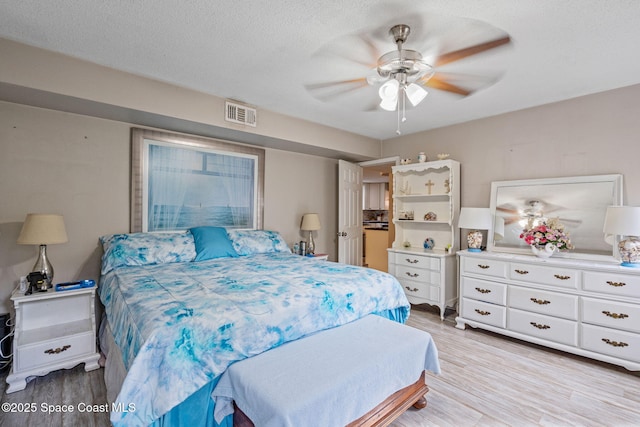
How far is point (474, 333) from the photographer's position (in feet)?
10.4

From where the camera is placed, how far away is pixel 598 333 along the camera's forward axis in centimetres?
244

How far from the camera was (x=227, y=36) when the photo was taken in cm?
202

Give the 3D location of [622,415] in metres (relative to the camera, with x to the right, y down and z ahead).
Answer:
(1.90, 1.27, 1.86)

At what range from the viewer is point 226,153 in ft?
12.0

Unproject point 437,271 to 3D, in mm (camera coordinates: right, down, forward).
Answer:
(1432, 707, 3604)

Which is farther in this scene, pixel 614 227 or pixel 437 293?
pixel 437 293

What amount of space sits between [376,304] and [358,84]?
6.40ft

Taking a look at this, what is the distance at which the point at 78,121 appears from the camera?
2.76 m

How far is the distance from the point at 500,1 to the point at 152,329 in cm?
252

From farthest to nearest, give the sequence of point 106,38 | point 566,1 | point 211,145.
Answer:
point 211,145 > point 106,38 > point 566,1

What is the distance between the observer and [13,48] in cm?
210

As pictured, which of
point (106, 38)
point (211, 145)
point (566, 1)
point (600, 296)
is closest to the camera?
point (566, 1)

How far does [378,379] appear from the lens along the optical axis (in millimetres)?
1561

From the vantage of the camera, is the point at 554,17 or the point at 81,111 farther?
the point at 81,111

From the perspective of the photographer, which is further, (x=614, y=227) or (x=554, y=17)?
(x=614, y=227)

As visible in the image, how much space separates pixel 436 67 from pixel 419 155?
1865 mm

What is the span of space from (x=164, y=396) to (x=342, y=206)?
359cm

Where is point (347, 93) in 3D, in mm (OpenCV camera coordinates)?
(272, -1188, 2928)

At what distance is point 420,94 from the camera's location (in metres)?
2.20

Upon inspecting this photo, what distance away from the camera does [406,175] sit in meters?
4.39

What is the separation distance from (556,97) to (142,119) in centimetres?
414

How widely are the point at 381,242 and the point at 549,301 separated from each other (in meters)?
3.58
